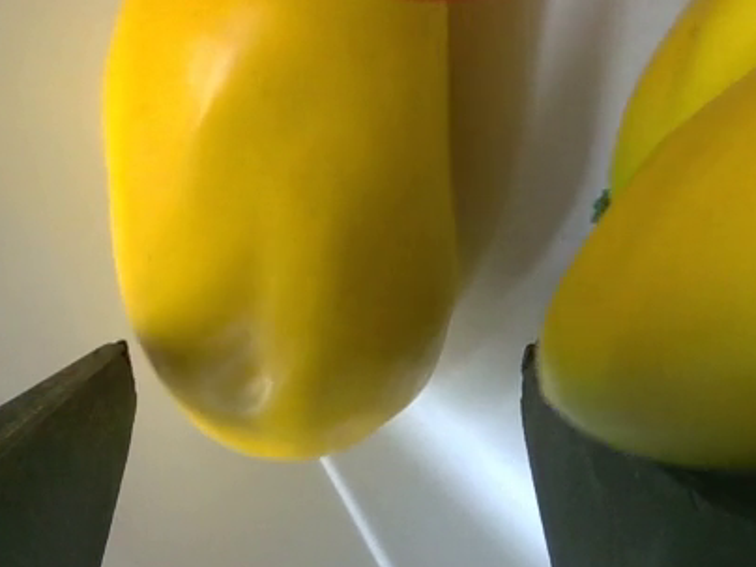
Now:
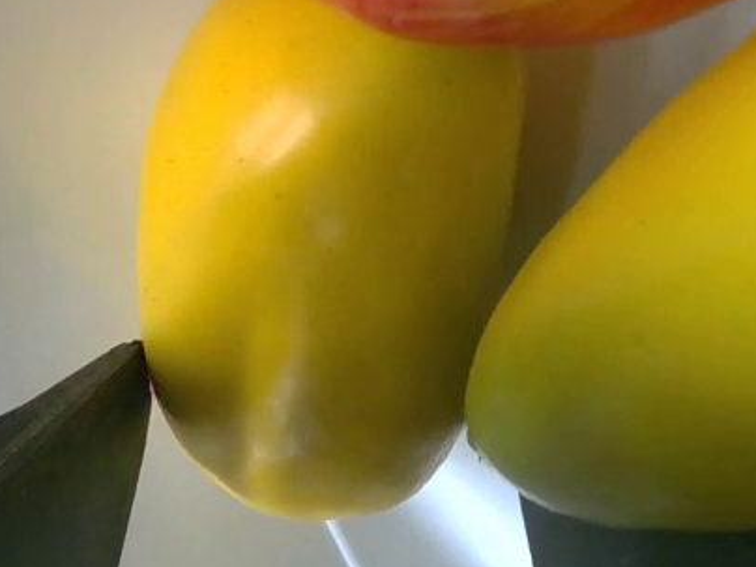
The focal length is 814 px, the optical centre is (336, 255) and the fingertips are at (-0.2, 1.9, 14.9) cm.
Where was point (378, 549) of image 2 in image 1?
[371, 477]
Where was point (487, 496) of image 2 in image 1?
[473, 411]
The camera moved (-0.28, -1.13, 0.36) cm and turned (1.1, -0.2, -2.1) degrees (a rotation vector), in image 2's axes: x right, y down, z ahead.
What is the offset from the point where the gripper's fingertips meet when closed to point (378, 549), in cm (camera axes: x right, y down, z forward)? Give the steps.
In image 1: (371, 477)
Lens distortion: small
Without the rotation = (371, 477) rotated by (-1.1, 0.2, 2.1) degrees = (366, 495)
Parallax in y = 495 - 549 = -54 px
Pixels from centre = 495 - 255 = 240 px
Depth = (focal length · move down - pixels from centre · move ahead) / parallax = (814 · (-1.13) - 240 · 0.36) / (-54) = (-919.82 - 86.4) / (-54) = -1006.22 / (-54) = 18.6 cm
Right of the camera = (x - centre x) · depth / focal length = (378 - 336) · 18.6 / 814 = 1.0 cm
Down from the camera = (y - centre y) · depth / focal length = (549 - 255) · 18.6 / 814 = 6.7 cm
From the fingertips = (right, down, depth) - fingertips = (1.0, 6.7, 18.6) - (-0.2, 1.9, 14.9) = (1.2, 4.8, 3.7) cm
Is that point where the fingertips would close? no
